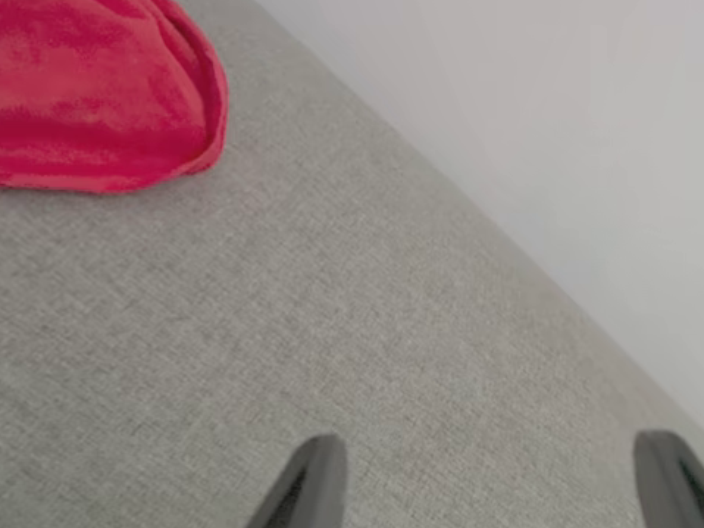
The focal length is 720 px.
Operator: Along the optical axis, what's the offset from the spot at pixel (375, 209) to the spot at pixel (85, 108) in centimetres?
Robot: -10.1cm
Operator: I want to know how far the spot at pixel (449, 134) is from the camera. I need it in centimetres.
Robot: 59.1cm
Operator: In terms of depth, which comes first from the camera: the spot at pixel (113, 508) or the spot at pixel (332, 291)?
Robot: The spot at pixel (113, 508)
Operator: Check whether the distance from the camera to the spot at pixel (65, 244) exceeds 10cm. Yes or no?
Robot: Yes
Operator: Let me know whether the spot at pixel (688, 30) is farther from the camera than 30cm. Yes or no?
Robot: Yes
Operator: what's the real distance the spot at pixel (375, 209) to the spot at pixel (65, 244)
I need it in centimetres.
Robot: 14.7cm
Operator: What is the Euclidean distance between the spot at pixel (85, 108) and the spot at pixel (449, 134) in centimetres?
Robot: 38.5cm
